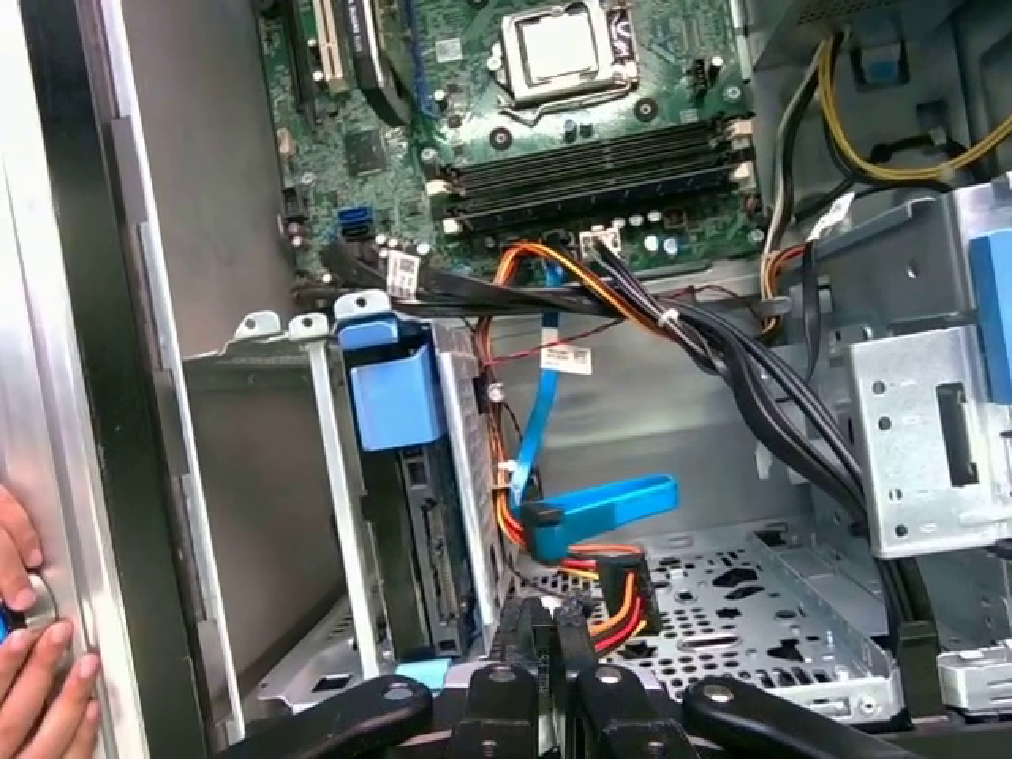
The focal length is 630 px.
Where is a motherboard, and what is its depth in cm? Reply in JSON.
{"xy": [451, 130], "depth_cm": 32.5}
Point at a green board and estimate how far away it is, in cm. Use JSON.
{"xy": [704, 228], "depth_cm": 31.5}
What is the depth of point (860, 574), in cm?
26.1
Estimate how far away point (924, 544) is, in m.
0.171
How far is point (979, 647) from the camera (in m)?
0.188
